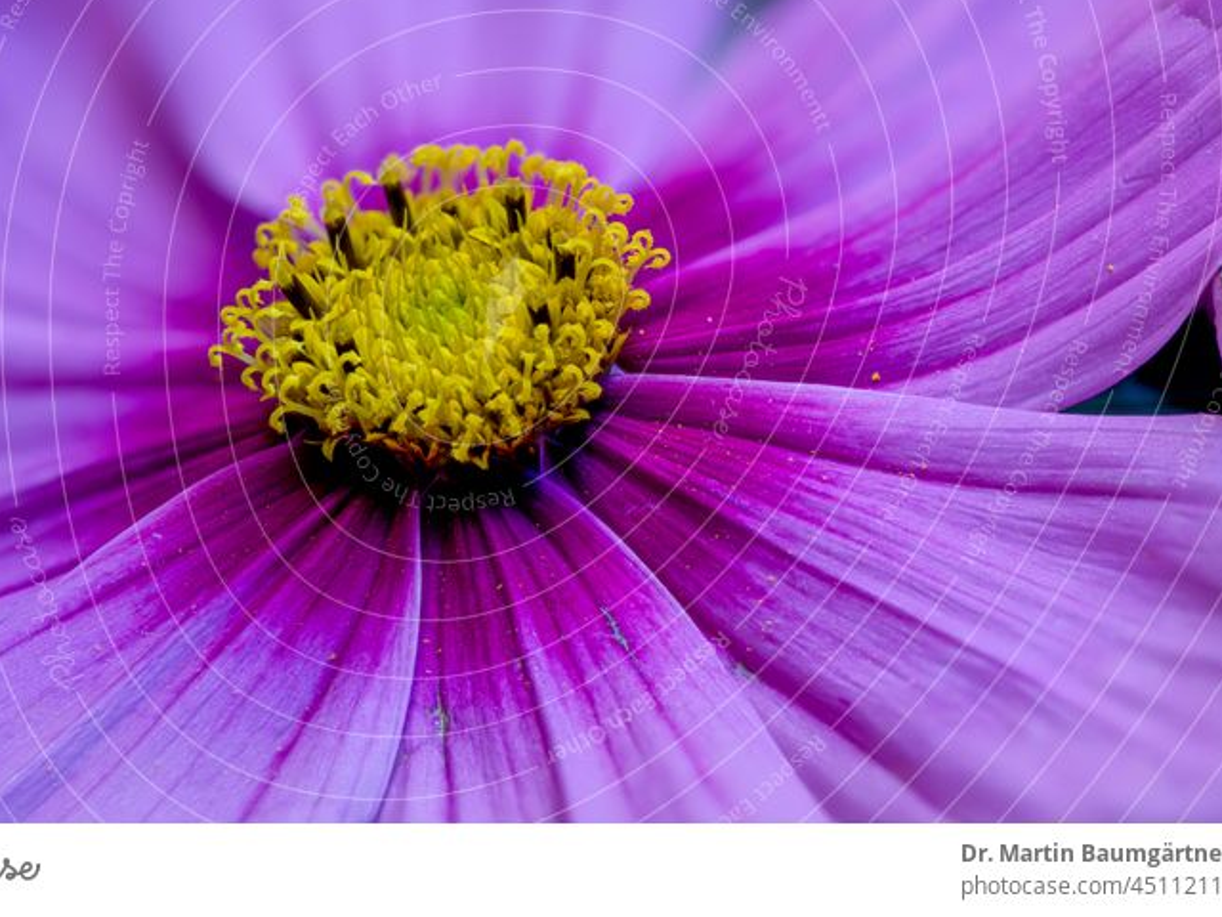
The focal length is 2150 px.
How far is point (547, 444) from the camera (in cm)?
6.3
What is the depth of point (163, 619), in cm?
6.2
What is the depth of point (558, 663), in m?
0.061
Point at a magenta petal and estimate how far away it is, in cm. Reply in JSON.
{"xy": [168, 677], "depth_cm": 6.1}
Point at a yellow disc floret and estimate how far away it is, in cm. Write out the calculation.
Position in the image: (440, 302)
Edges: (214, 356), (665, 253)
Size in pixels = √((665 − 214)² + (356 − 253)²) = 463 px
Actual size ≈ 1.4 cm
Depth = focal length × actual size / size in pixels = 2150 × 1.4 / 463 = 6.5 cm
